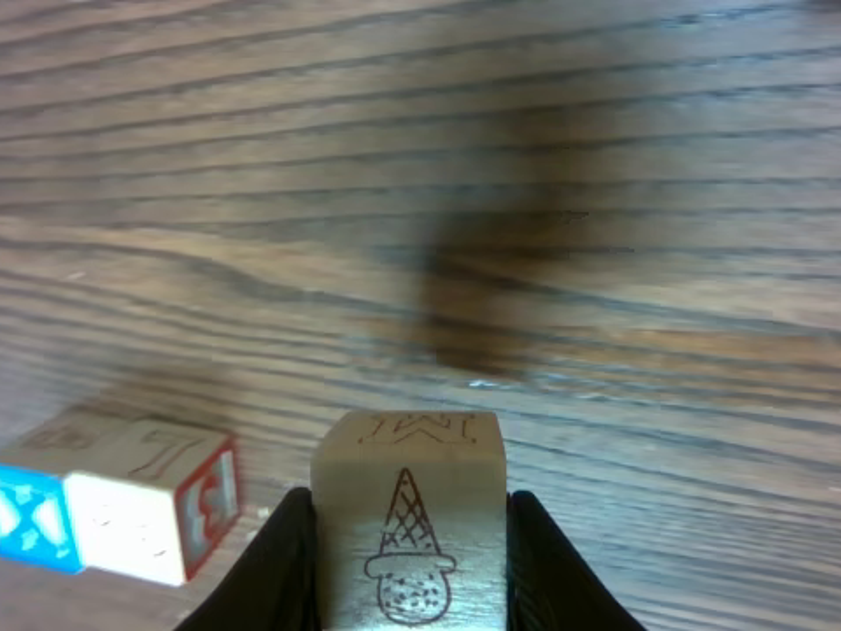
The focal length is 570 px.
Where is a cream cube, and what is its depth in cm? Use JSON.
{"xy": [153, 491], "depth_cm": 13.9}
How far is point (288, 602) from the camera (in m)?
0.071
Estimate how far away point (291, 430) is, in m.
0.159
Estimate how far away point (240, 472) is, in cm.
16.8
